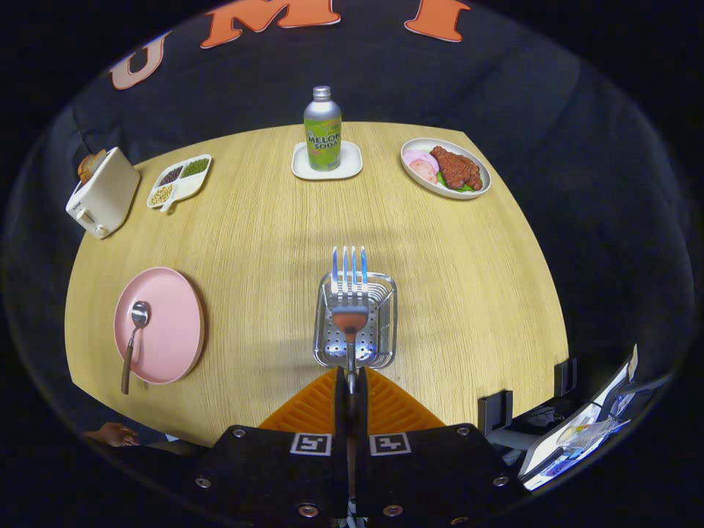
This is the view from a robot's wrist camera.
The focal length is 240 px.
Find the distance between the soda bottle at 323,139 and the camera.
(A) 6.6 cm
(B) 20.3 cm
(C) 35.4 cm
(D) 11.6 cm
C
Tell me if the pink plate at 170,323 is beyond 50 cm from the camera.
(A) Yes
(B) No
B
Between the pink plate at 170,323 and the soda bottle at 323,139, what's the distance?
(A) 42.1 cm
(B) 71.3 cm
A
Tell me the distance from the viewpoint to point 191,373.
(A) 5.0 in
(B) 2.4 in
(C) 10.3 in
C
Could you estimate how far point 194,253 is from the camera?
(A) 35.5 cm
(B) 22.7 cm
A
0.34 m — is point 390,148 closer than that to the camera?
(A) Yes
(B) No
B
